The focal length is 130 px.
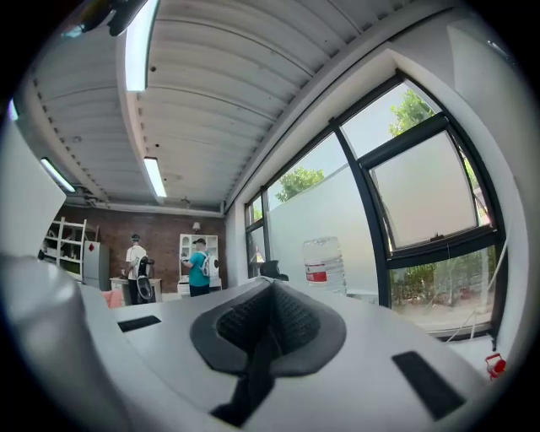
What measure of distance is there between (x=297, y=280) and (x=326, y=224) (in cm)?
98.8

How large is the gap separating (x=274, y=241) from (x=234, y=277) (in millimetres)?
1860

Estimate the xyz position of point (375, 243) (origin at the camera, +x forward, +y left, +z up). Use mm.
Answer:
(862, -845, -216)

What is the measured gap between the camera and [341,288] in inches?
25.98

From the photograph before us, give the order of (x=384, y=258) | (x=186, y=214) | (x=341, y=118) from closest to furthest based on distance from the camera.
(x=384, y=258), (x=341, y=118), (x=186, y=214)

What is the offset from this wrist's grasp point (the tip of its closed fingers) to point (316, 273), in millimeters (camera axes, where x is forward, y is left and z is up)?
(601, -280, -290)

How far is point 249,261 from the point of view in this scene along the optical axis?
3.274m

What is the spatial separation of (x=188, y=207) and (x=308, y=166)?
3.794 m

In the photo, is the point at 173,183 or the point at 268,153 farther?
the point at 173,183

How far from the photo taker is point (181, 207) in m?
3.625

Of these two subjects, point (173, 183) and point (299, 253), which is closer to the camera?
point (299, 253)

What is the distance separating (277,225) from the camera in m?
2.362

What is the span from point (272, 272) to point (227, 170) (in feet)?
7.632

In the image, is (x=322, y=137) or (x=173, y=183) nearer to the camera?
(x=322, y=137)

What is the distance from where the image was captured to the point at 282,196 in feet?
7.577

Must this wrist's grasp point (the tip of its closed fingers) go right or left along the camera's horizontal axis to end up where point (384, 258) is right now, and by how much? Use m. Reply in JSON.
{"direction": "right", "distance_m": 0.900}

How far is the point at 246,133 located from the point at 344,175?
1617mm

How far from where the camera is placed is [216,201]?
406.5cm

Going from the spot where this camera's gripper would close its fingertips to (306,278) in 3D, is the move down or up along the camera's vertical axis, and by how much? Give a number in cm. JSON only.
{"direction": "down", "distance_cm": 35.3}

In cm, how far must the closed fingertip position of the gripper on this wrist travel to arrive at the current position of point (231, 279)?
400.1

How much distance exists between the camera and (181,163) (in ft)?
7.162

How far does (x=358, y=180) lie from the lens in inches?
40.29

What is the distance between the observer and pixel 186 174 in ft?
8.273

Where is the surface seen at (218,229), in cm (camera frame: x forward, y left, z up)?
(405.4, 177.9, -40.3)

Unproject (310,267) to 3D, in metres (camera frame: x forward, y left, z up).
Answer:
(0.752, -0.248, -0.315)

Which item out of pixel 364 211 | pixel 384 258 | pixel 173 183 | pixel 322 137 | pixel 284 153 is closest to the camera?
pixel 384 258

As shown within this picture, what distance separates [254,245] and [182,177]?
245.8 cm
